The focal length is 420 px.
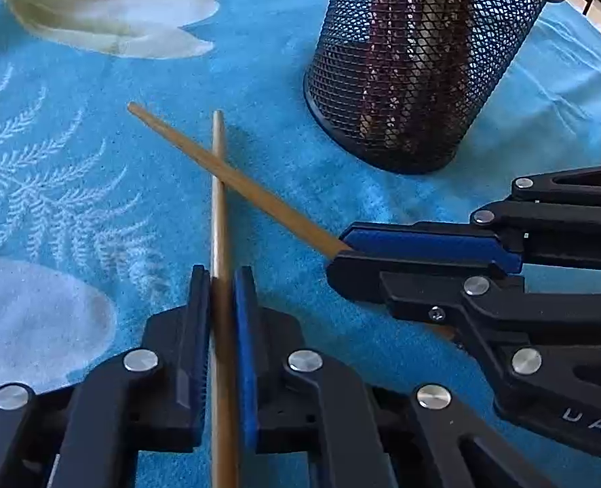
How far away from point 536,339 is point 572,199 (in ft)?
0.202

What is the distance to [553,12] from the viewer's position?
1.087ft

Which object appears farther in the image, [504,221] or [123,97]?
[123,97]

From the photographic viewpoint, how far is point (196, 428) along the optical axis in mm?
71

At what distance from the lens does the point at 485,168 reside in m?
0.185

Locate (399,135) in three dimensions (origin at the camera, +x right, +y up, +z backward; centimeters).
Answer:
(3.9, 4.0, -15.6)

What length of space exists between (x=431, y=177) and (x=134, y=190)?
12.0cm

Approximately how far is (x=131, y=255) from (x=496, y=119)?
0.195 meters

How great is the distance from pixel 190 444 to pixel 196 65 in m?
0.156

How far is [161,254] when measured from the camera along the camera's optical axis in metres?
0.127

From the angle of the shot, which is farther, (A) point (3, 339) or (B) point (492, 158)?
(B) point (492, 158)

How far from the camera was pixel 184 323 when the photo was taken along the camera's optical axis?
93 mm

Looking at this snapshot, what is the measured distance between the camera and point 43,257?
11.5 cm

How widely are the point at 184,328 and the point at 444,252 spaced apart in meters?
0.078

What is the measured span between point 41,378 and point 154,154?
8.8cm

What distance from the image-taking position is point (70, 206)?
0.410ft

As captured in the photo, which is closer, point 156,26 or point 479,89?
point 479,89

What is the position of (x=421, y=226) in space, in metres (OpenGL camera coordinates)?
(0.039, 0.005, -0.132)

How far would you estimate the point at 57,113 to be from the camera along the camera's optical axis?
0.139 meters

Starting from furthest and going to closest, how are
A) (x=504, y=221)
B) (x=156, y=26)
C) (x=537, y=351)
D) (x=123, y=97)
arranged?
(x=156, y=26) → (x=123, y=97) → (x=504, y=221) → (x=537, y=351)

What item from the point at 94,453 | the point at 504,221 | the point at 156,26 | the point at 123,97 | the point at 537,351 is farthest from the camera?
the point at 156,26

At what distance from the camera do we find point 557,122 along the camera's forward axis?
0.734 feet

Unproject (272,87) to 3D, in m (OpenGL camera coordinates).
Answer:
(-0.011, 0.068, -0.174)
